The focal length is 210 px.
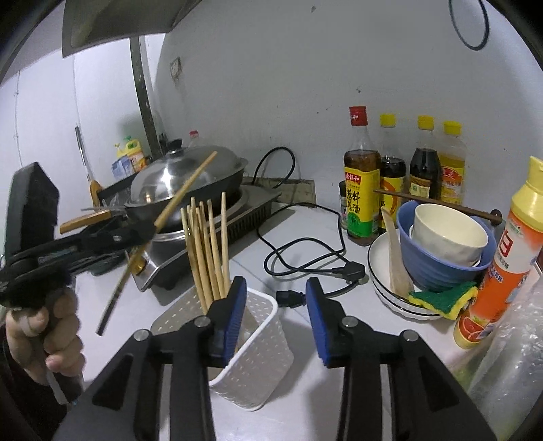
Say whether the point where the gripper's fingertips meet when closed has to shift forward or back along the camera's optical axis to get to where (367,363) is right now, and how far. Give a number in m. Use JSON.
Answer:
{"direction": "back", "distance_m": 0.074}

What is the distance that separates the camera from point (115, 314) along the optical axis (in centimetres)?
32.5

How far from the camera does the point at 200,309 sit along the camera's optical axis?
0.204 m

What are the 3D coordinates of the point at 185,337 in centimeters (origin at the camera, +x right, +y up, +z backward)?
(-3.5, -4.3, -6.8)

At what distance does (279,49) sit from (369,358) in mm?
600

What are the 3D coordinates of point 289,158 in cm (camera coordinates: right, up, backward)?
(4.0, 19.2, -56.0)

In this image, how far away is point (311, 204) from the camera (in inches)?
22.87

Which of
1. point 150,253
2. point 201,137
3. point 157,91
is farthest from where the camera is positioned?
point 157,91

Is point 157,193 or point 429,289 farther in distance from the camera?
point 157,193

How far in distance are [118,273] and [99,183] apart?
74.5cm

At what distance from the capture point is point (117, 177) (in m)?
0.829

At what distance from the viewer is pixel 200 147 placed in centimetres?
44.3

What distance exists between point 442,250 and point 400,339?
17.6 centimetres

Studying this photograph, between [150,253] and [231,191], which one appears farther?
[231,191]

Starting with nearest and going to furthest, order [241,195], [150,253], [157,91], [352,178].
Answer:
[352,178] → [150,253] → [241,195] → [157,91]

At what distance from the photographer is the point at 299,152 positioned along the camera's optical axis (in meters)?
0.528

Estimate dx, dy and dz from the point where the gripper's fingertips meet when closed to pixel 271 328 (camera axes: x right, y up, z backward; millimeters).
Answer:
(-4, -46, -27)

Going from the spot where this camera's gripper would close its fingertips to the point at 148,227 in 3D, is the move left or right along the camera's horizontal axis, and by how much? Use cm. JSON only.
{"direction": "left", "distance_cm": 11.4}

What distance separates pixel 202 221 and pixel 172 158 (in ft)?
0.871

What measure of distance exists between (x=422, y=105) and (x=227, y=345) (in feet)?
1.508

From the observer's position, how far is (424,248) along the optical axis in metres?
0.202

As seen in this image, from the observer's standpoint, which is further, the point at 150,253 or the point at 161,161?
the point at 161,161

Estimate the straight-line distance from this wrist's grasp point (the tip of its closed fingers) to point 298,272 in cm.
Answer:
24.3

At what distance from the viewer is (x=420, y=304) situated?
18.8cm

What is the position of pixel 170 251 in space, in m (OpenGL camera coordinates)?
(-0.194, -0.045, -0.353)

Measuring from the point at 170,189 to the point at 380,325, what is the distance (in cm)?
42.3

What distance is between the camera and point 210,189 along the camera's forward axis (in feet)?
1.228
